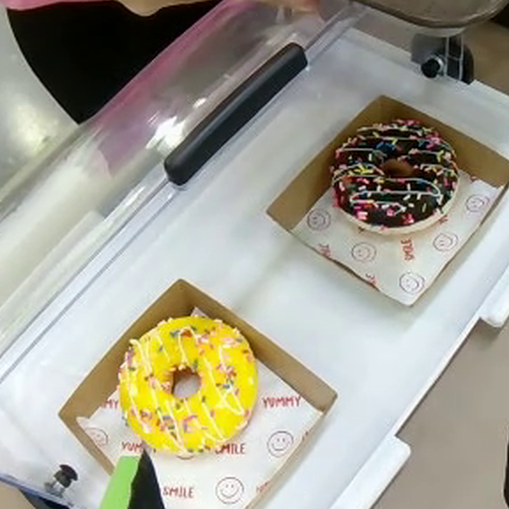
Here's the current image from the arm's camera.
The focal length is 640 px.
If this photo were rotated 90 degrees clockwise, would the sprinkled chocolate donut near column 395, row 177 end up below or above the yellow donut near column 205, row 347? Answer in JSON.
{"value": "below"}
After a vertical flip (top swapped with bottom), which half of the image would the sprinkled chocolate donut near column 395, row 177 be in, right or left? Answer in JSON.
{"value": "right"}
If a loop walks image rows from top to bottom, which of the yellow donut near column 205, row 347 or the sprinkled chocolate donut near column 395, row 177 does it hit first? Answer in JSON.
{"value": "the sprinkled chocolate donut"}
